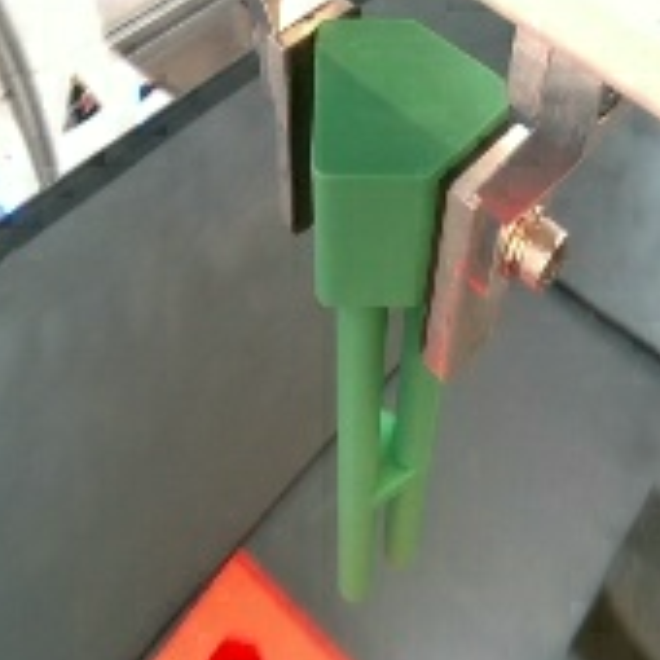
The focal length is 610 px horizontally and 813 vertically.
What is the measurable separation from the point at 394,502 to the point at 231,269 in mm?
277

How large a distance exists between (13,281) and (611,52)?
37.4 cm

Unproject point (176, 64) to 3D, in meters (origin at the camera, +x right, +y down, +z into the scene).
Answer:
(-0.240, -0.312, 0.982)

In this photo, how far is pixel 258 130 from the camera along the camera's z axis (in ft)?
1.524

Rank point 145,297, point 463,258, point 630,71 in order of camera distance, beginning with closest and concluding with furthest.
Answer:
point 630,71
point 463,258
point 145,297

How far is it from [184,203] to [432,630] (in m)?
0.283

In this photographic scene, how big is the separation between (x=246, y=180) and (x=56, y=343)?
0.524ft

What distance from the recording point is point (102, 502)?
39.3cm

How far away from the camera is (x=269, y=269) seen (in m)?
0.464

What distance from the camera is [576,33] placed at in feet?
0.256

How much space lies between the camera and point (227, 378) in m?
0.442

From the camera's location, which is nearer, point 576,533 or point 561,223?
point 576,533

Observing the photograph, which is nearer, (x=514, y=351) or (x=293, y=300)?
(x=293, y=300)

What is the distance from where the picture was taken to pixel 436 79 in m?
0.137

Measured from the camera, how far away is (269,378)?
0.460 m

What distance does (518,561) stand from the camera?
0.436 metres

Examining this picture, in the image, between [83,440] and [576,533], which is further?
[576,533]

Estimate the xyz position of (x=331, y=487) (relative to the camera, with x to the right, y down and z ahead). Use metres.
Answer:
(0.002, 0.093, 0.471)

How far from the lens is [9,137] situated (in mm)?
542

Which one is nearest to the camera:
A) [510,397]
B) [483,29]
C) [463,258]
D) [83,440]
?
[463,258]

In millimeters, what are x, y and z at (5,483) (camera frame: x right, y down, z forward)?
(-196, 70, 365)

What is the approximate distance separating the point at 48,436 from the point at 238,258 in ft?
0.520

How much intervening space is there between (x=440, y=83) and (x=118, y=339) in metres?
0.317
